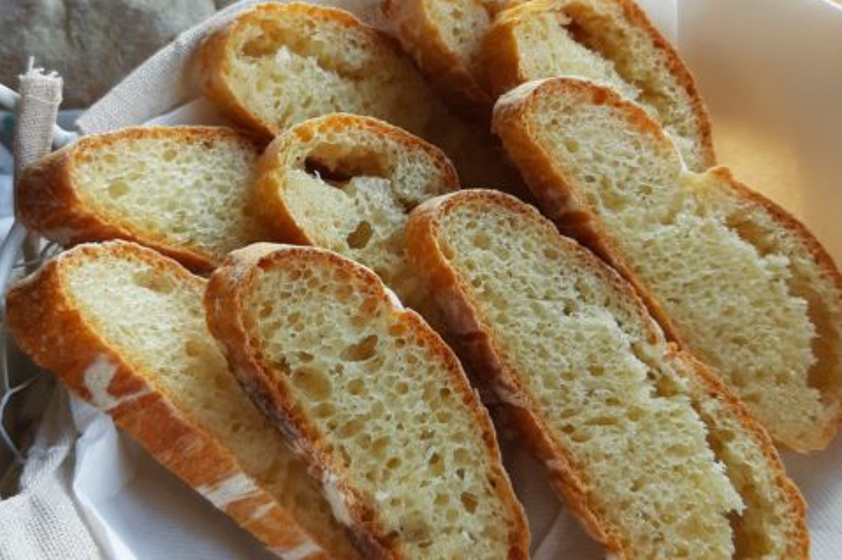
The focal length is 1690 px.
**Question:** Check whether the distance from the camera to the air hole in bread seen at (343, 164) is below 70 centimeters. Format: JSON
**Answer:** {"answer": true}

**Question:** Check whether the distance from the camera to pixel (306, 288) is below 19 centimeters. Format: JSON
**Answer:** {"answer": false}

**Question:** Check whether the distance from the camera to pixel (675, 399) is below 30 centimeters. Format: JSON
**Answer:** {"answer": false}

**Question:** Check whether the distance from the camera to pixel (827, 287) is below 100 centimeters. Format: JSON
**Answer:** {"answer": true}

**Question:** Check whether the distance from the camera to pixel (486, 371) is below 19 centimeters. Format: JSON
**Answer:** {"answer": false}

